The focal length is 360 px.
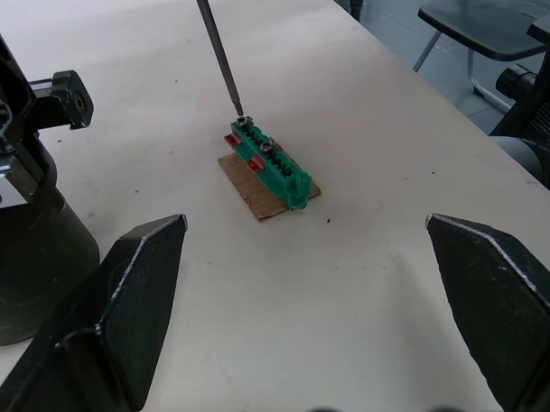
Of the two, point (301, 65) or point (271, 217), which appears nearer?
point (271, 217)

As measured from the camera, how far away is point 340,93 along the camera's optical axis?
185 millimetres

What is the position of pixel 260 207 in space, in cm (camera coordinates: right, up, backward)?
(-0.5, -0.1, -13.6)

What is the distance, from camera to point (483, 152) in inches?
5.81

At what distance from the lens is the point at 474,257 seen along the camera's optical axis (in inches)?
3.00

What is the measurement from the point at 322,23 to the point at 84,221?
0.657 ft

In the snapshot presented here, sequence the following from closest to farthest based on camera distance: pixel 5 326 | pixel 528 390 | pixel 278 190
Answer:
pixel 528 390 → pixel 5 326 → pixel 278 190

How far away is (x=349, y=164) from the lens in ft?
0.49

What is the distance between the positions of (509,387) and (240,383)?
6.4 cm

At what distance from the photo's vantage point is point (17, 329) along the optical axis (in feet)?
0.34

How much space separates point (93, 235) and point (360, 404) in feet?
0.36

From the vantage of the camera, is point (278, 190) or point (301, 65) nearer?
point (278, 190)

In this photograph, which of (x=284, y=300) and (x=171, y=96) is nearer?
(x=284, y=300)

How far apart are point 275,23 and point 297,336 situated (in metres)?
0.22

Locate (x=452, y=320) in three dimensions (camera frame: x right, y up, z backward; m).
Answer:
(0.052, -0.034, -0.104)

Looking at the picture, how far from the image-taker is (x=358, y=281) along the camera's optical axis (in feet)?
0.38

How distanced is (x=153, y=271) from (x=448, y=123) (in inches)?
5.70

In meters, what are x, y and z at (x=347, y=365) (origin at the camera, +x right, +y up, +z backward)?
(0.020, -0.044, -0.099)

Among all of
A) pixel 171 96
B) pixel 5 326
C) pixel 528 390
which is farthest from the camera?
pixel 171 96

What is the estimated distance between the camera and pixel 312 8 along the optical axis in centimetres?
26.4

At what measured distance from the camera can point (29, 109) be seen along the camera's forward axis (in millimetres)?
82

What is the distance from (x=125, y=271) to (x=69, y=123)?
0.05m

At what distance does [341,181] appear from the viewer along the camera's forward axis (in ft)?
0.47
